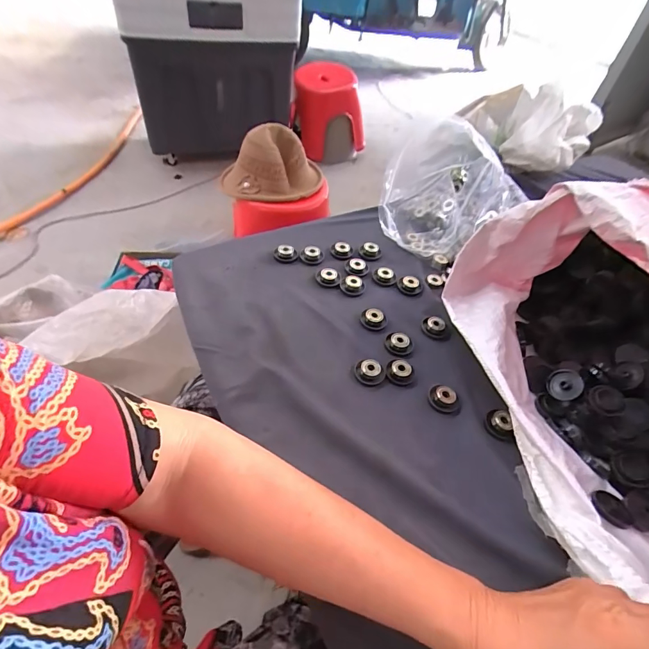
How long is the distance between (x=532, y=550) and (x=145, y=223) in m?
1.384

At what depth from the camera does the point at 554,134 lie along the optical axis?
2.194 ft

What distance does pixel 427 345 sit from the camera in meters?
0.480

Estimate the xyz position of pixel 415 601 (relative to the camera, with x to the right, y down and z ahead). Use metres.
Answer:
(0.054, 0.165, 0.239)

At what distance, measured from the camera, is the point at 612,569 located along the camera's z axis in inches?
11.56

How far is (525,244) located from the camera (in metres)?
0.445

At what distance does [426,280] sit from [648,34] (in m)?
2.108

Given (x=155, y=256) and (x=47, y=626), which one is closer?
(x=47, y=626)

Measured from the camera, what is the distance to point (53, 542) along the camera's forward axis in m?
0.198

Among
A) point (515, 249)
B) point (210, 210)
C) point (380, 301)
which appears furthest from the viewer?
point (210, 210)

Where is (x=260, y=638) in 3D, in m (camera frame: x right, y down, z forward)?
(-0.057, 0.277, 0.353)

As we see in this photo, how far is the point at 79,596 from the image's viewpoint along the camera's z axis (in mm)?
210

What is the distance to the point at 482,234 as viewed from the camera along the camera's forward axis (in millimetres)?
464

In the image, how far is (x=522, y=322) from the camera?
0.515 metres

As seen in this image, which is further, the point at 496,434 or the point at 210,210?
the point at 210,210

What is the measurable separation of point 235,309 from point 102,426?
10.58 inches

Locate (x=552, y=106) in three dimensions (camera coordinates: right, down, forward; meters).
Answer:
(0.401, -0.384, 0.704)

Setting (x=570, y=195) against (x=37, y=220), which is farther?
(x=37, y=220)

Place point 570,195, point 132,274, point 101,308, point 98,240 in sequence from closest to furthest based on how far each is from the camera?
point 570,195 → point 101,308 → point 132,274 → point 98,240

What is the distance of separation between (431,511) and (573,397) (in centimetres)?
21.2

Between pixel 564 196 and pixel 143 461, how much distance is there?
1.383 ft

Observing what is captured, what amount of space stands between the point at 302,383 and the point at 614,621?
0.291 meters

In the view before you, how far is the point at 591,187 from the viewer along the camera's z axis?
1.196ft
